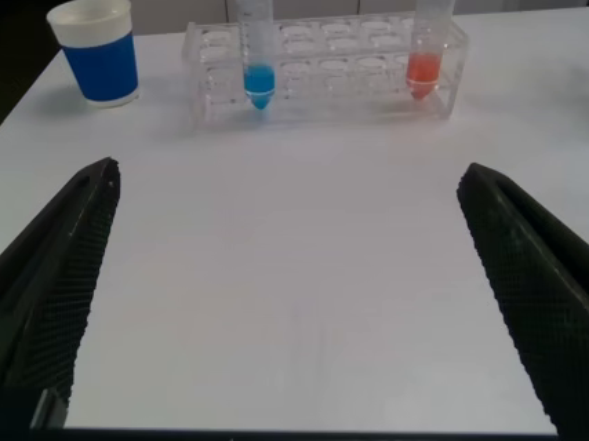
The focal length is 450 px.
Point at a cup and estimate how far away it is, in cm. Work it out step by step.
Pixel: (112, 80)
Edge pixels: (64, 55), (133, 48)
Size in pixels = sqrt((133 - 64)^2 + (55 - 48)^2) = 69 px
Physical size: about 6.4 cm
Distance = focal length * physical size / size in pixels = 450 * 6.4 / 69 = 41.7 cm
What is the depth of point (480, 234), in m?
0.108
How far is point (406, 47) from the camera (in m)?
0.381
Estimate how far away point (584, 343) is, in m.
0.073
